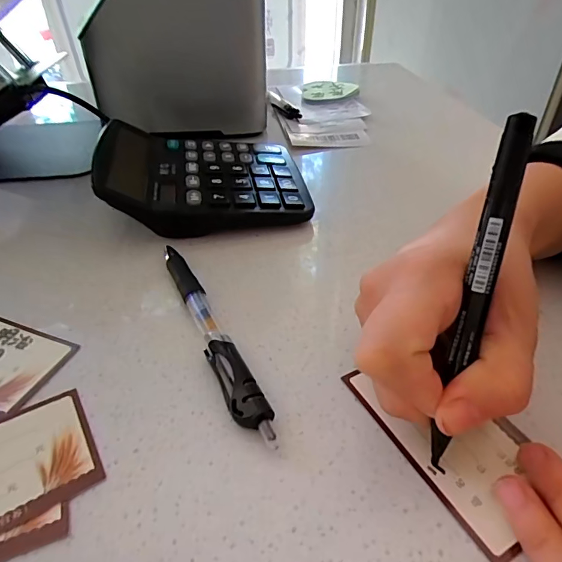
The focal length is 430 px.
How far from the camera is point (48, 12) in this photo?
1153mm

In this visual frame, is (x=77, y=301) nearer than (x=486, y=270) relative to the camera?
No

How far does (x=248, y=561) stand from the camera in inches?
5.74

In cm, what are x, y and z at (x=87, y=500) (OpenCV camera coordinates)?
(-7.2, 8.2, 16.0)

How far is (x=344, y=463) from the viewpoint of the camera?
171 mm

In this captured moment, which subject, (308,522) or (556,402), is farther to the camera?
(556,402)

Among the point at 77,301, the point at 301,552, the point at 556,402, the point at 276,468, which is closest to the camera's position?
the point at 301,552

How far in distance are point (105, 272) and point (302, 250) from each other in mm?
123

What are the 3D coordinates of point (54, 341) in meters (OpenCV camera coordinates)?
(-0.116, 0.031, 0.219)

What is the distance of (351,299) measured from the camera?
242 millimetres

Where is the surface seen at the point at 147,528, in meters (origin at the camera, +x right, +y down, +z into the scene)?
(-0.047, 0.088, 0.153)

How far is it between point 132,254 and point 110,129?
0.106 meters

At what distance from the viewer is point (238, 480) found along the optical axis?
0.546 ft

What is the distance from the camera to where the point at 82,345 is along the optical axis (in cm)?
21.9

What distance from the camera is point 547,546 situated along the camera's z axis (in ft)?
0.451

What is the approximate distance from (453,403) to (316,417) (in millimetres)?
62

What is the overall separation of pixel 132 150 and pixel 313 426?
23.8cm

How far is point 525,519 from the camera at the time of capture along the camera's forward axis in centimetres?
14.6

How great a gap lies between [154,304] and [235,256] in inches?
2.40

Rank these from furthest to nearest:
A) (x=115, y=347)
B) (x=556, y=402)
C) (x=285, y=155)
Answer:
(x=285, y=155) > (x=115, y=347) > (x=556, y=402)

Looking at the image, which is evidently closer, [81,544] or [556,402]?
[81,544]

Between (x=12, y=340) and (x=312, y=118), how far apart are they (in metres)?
0.347

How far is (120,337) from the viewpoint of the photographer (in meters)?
0.224
